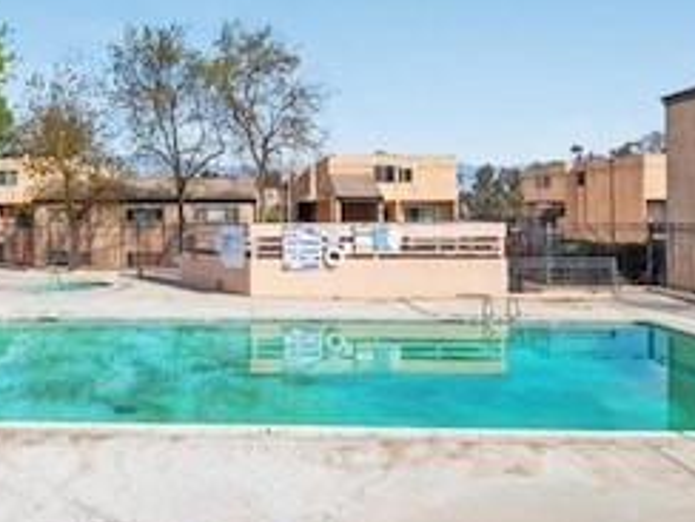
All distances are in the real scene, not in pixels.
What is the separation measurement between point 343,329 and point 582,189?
1543 inches

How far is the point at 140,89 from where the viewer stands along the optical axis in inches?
1426

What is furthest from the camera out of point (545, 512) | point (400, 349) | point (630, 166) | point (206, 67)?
point (630, 166)

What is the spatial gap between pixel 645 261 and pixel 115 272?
18.0m

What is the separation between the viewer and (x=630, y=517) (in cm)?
655

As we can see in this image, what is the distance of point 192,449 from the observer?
798 cm

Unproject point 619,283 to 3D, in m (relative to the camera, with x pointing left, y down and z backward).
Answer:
(-7.57, 0.60, -27.02)

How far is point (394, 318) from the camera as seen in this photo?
19.2m

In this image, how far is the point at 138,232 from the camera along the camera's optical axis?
3739 centimetres

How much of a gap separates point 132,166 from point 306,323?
69.7 ft

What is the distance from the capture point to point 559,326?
1914 centimetres

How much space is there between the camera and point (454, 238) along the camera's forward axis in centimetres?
2394

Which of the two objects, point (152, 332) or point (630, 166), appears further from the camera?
point (630, 166)

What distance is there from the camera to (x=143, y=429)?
8.59 meters

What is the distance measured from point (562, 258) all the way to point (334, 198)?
2354 centimetres

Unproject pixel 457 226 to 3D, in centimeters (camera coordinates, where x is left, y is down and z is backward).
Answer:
(-275, -92, -2407)

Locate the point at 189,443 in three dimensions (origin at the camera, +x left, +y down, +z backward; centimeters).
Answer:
(145, 165, -819)

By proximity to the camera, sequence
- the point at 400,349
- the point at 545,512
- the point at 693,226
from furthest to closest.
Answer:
the point at 693,226 > the point at 400,349 > the point at 545,512

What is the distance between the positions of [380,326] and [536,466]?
1088cm

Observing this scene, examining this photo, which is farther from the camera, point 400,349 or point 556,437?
point 400,349

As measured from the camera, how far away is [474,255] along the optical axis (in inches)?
944

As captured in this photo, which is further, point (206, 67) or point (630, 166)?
point (630, 166)

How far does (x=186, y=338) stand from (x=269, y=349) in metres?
1.95
